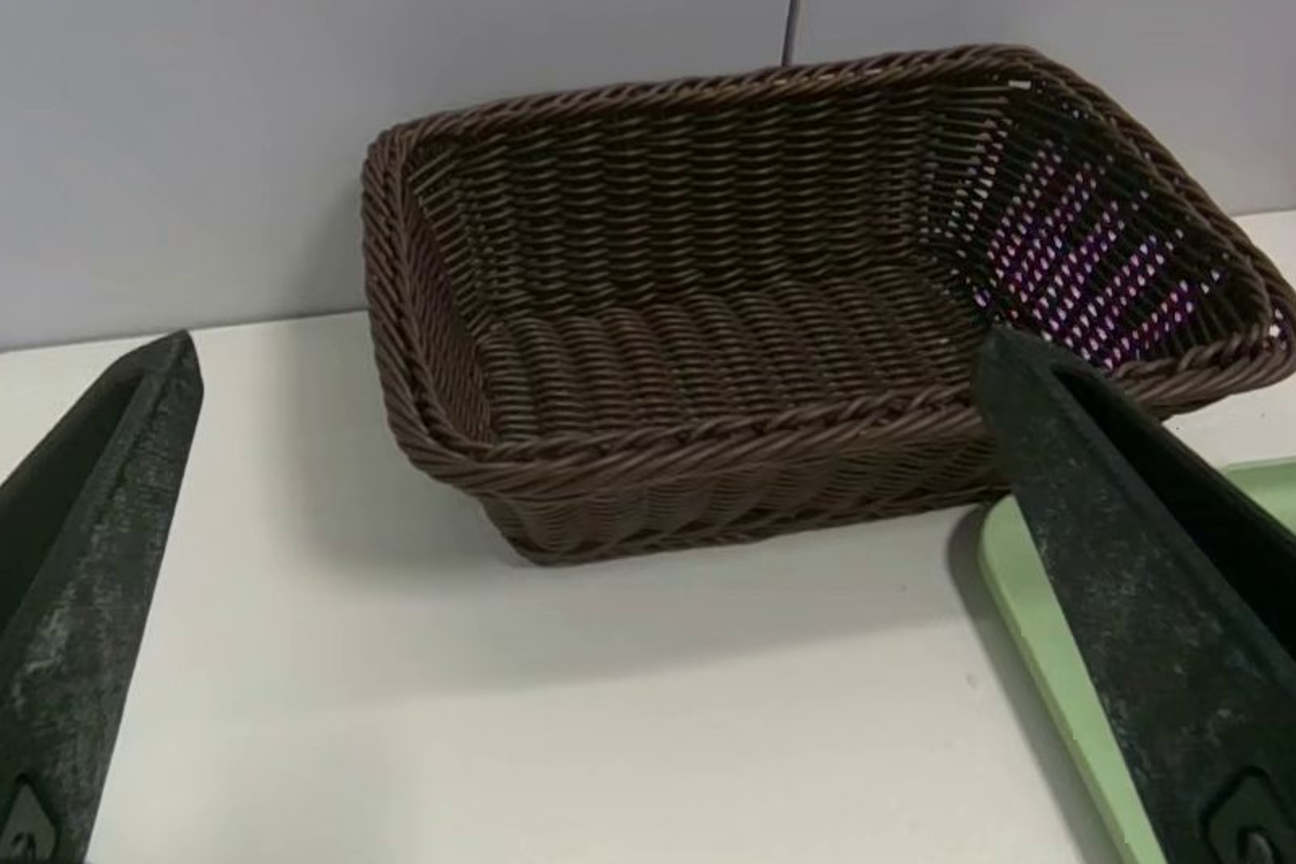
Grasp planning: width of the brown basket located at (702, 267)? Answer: 18.8 cm
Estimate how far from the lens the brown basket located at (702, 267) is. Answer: 47.8 cm
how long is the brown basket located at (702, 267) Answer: 29.6 cm
